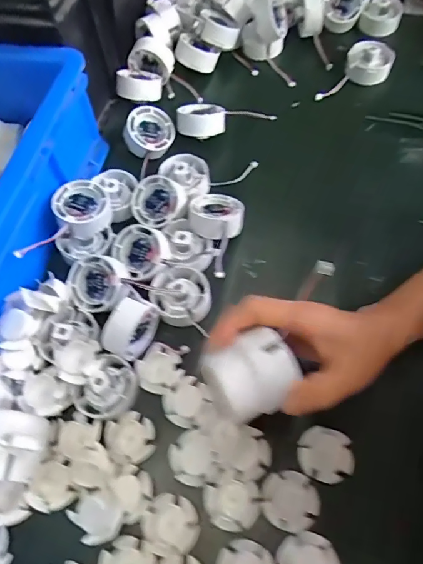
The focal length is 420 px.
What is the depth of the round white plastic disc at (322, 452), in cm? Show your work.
Edges: (325, 427), (325, 484)
Physical size ≈ 4.5 cm
Size in pixels = 484 - 427 = 57 px
Distance = focal length · physical size / size in pixels = 420 · 4.5 / 57 = 33.2 cm
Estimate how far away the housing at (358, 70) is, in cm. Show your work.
Edges: (363, 40), (317, 101)
Physical size ≈ 9.8 cm
Size in pixels = √((363 - 317)² + (101 - 40)²) = 76 px
Distance = focal length · physical size / size in pixels = 420 · 9.8 / 76 = 54.2 cm
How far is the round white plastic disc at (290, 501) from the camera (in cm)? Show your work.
Edges: (290, 470), (290, 533)
Physical size ≈ 4.9 cm
Size in pixels = 533 - 470 = 63 px
Distance = focal length · physical size / size in pixels = 420 · 4.9 / 63 = 32.7 cm
